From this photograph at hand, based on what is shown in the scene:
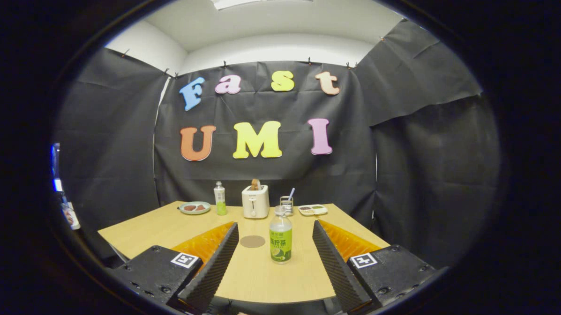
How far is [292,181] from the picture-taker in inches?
40.58

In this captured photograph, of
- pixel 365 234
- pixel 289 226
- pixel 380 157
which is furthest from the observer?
pixel 380 157

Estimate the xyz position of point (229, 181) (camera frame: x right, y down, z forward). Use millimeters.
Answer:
(-357, 195, 1013)

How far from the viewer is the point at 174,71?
1.015 m

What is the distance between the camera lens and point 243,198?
0.733 meters

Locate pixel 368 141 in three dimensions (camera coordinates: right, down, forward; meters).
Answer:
(0.693, -0.155, 1.039)

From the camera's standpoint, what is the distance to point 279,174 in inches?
40.59

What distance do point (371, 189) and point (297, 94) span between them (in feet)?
3.427

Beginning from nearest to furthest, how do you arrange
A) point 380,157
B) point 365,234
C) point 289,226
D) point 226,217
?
1. point 289,226
2. point 365,234
3. point 226,217
4. point 380,157

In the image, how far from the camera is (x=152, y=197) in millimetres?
862

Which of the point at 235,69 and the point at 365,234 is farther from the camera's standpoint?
the point at 235,69

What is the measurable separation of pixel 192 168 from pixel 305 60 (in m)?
1.477

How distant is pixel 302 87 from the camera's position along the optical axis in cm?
110.4

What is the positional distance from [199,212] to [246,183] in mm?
405

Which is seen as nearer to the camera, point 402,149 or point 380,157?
point 402,149

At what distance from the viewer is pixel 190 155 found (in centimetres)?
101.4

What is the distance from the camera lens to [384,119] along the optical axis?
872 millimetres

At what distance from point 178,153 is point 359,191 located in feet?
4.783

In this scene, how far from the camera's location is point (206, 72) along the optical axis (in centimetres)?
108.7

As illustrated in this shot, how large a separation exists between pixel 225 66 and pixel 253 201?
1.350 meters

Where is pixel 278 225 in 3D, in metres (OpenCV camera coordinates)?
(-0.005, 0.200, 0.349)

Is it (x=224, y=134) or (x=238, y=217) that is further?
(x=224, y=134)

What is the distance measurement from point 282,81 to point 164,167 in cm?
127.2
